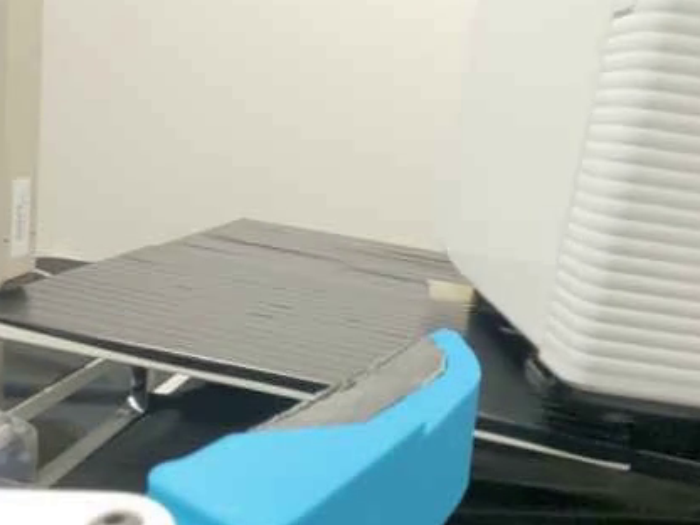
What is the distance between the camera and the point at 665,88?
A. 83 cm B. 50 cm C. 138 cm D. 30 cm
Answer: D
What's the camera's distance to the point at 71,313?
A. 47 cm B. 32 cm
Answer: A
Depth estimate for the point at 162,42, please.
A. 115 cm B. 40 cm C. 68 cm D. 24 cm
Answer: A
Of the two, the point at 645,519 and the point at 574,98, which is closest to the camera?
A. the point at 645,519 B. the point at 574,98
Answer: B
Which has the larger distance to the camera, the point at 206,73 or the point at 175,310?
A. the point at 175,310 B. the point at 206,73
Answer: B
